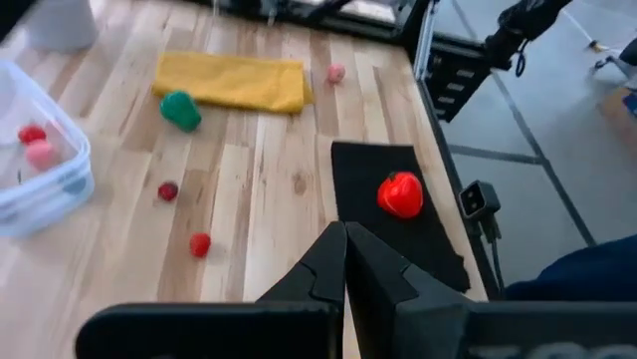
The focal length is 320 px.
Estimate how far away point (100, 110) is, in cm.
43.7
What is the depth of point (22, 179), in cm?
35.9
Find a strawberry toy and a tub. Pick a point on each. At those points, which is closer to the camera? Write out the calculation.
Strawberry toy: at (400, 194), depth ≈ 42.5 cm
Tub: at (72, 185), depth ≈ 32.0 cm
Depths: 32.0 < 42.5
Closer to the camera: tub
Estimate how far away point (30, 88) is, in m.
0.336
